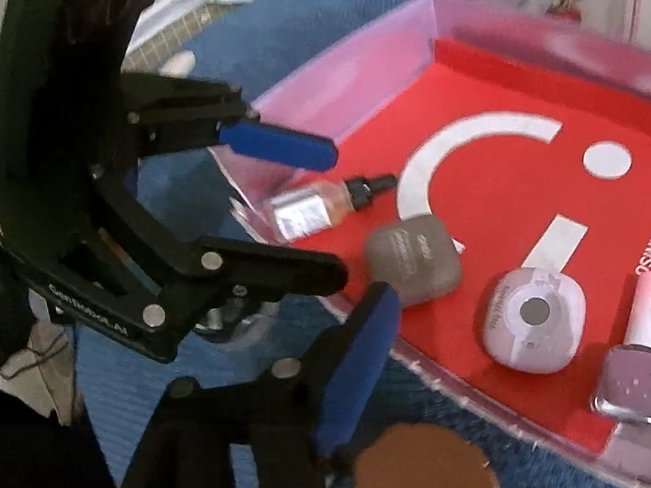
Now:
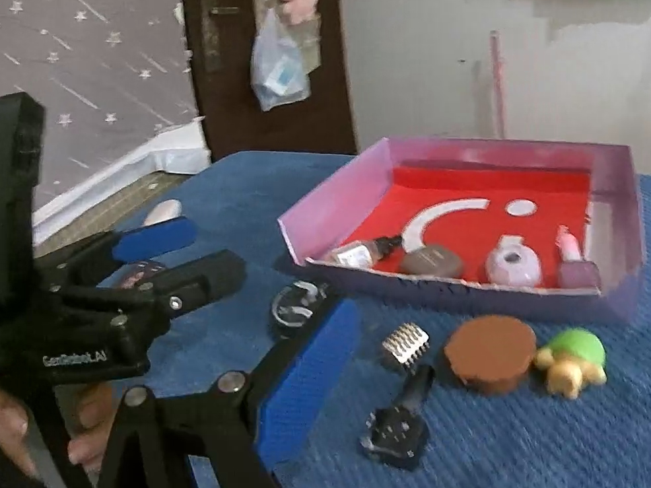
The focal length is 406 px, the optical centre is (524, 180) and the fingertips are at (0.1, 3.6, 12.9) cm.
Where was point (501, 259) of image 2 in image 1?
[515, 309]
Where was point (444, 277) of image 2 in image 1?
[411, 307]
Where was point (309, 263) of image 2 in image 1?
[243, 209]
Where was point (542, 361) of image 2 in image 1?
out of view
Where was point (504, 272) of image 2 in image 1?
[508, 338]
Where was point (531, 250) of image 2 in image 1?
[580, 289]
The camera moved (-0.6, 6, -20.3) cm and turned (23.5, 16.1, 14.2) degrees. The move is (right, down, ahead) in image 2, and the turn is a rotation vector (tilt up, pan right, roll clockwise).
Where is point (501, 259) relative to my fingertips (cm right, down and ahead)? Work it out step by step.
Match in image 1: (515, 309)
Lens distortion: small
Corrected for the turn = (515, 309) rotated by (-23.5, -16.1, -14.2) degrees = (446, 559)
Parallax in y = 559 - 259 = 300 px
Pixels from centre = 559 - 180 = 379 px
Depth = (focal length · move down - pixels from centre · move ahead) / parallax = (406 · 6 - 379 · (-20.3)) / 300 = (2436 - (-7693.7)) / 300 = 10129.7 / 300 = 33.8 cm
Right of the camera ≈ -2.0 cm
Down from the camera ≈ 6.7 cm
Offset = (right, down, depth) - fingertips = (-2.0, 6.7, 33.8) - (0.1, 3.6, 12.9) = (-2.1, 3.1, 20.9) cm
Between the fingers? no
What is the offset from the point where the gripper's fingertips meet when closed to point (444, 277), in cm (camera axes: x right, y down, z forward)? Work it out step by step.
Match in image 1: (411, 307)
Lens distortion: small
Corrected for the turn = (411, 307) rotated by (-23.5, -16.1, -14.2) degrees = (294, 628)
Parallax in y = 628 - 277 = 351 px
Pixels from centre = 628 - 180 = 448 px
Depth = (focal length · move down - pixels from centre · move ahead) / parallax = (406 · 6 - 448 · (-20.3)) / 351 = (2436 - (-9094.4)) / 351 = 11530.4 / 351 = 32.9 cm
Right of the camera ≈ -6.8 cm
Down from the camera ≈ 8.1 cm
Offset = (right, down, depth) - fingertips = (-6.8, 8.1, 32.9) - (0.1, 3.6, 12.9) = (-6.9, 4.5, 20.0) cm
Between the fingers? no
